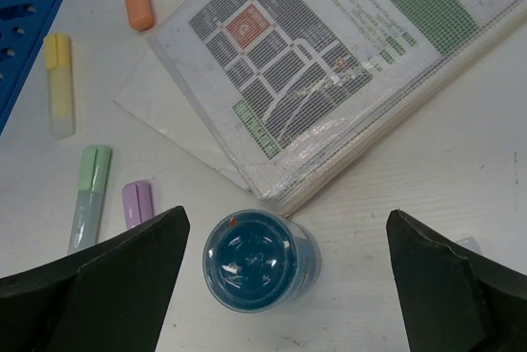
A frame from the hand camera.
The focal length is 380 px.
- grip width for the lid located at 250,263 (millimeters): 59
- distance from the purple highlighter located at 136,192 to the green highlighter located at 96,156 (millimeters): 62
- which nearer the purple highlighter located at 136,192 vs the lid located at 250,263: lid
